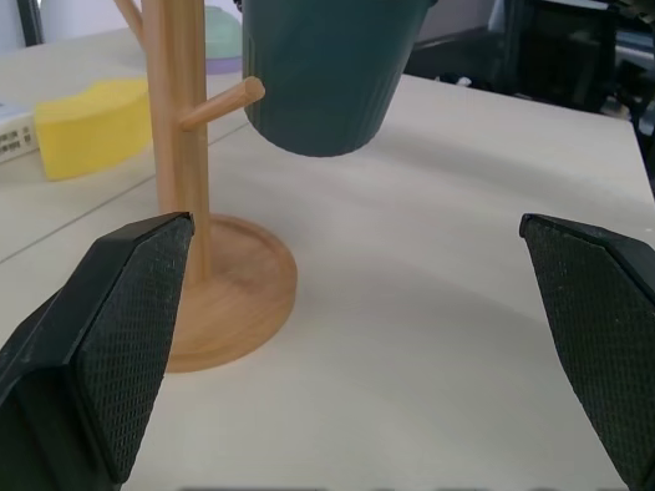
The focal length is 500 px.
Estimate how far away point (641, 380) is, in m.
0.066
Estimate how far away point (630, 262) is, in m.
0.073
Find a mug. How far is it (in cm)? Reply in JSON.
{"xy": [321, 26], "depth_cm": 18.6}
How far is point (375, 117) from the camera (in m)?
0.240
